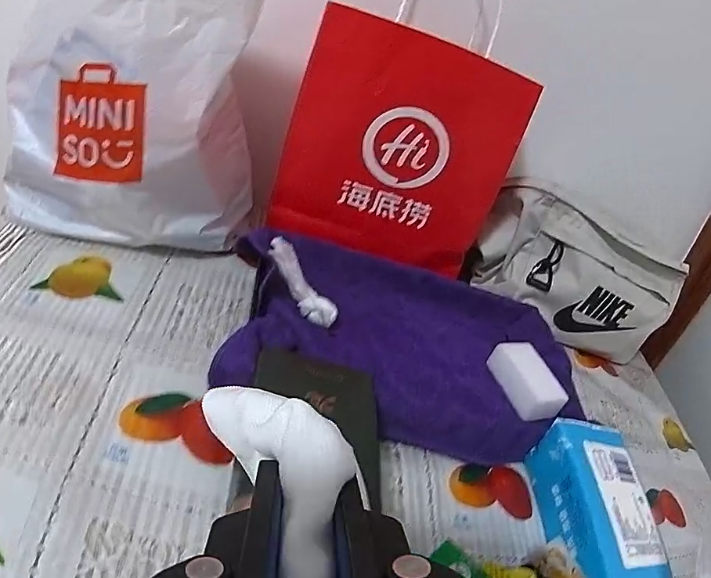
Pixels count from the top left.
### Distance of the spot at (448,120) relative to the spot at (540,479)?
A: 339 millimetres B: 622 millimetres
A

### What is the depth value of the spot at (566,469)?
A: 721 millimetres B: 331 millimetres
B

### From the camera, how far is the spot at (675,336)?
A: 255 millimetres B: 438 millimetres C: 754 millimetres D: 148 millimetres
C

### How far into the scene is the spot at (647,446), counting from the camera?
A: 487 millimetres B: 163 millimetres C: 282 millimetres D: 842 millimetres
A

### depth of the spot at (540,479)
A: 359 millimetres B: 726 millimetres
A

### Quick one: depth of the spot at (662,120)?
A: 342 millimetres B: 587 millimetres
B

